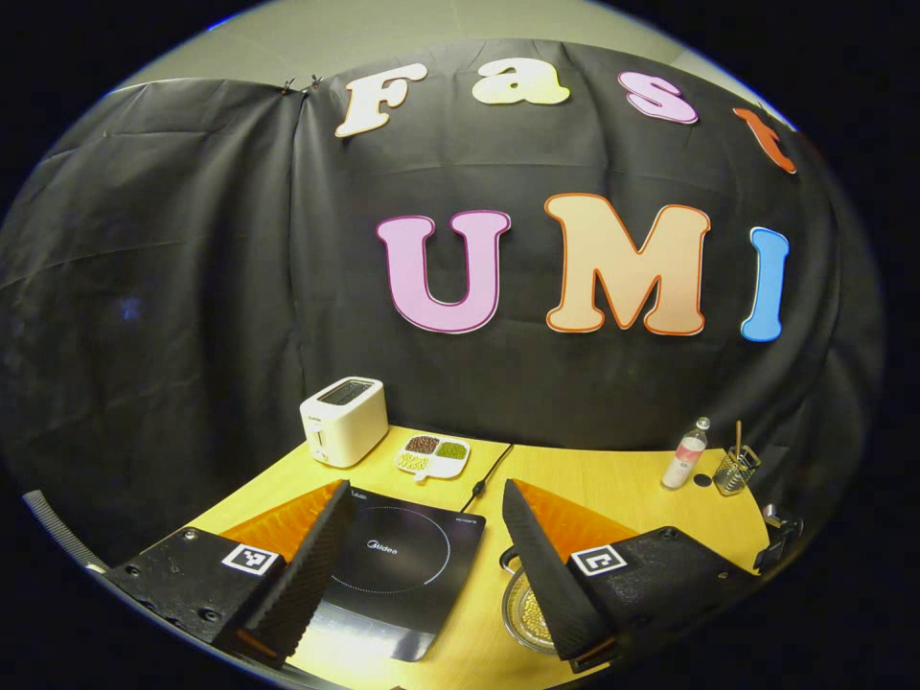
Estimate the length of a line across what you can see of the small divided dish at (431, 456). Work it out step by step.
Physical span ~ 16.1 cm
Edges: (395, 457), (468, 457)
Apparent span = 468 - 395 = 73 px
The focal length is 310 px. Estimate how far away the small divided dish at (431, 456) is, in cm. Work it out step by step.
Depth = focal length * physical span / apparent span = 310 * 16.1 / 73 = 68.4 cm
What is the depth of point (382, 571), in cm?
31.3
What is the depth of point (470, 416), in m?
0.70
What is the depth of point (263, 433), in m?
0.75
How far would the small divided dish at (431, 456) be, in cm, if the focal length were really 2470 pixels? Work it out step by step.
Depth = focal length * physical span / apparent span = 2470 * 16.1 / 73 = 544.8 cm
